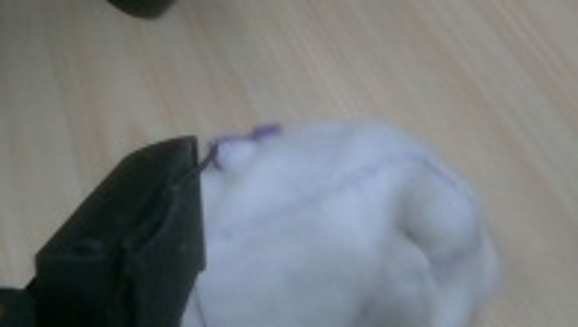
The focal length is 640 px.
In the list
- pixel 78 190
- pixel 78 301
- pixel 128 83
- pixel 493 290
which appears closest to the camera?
pixel 78 301

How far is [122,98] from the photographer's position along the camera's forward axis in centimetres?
24.2

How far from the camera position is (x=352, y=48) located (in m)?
0.250

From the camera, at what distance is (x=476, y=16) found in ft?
0.845

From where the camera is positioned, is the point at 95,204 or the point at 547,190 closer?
the point at 95,204

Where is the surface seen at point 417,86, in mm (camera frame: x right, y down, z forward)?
(49, -29, 239)

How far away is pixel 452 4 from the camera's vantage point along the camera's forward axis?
26.1 centimetres

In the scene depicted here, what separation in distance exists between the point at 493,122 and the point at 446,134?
1.9 cm

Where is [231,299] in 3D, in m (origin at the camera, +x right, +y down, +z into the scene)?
(-0.013, 0.032, 0.153)

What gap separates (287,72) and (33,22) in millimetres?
106

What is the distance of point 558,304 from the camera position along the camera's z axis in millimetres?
193

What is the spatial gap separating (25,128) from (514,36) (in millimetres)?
189

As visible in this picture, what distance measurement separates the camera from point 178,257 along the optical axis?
8.8 centimetres

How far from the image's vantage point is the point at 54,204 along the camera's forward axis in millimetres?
219

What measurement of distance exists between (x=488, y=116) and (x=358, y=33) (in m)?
0.062

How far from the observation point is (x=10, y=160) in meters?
0.229

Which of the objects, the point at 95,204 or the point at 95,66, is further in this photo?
the point at 95,66
